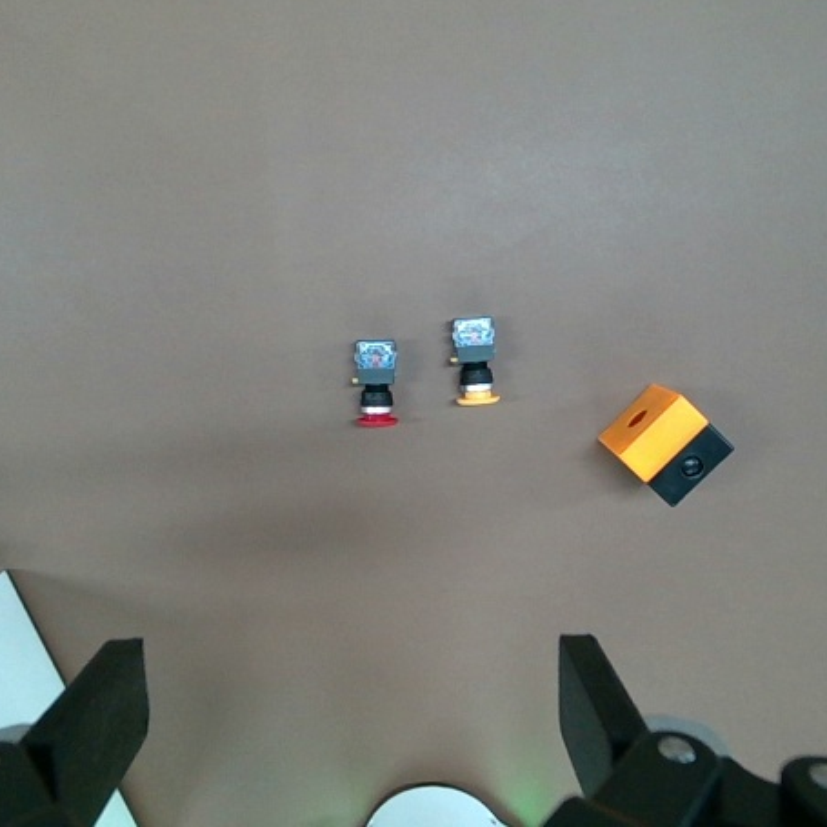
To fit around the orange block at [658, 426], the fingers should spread 7.1 centimeters.
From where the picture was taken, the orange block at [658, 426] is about 57.4 centimeters away.
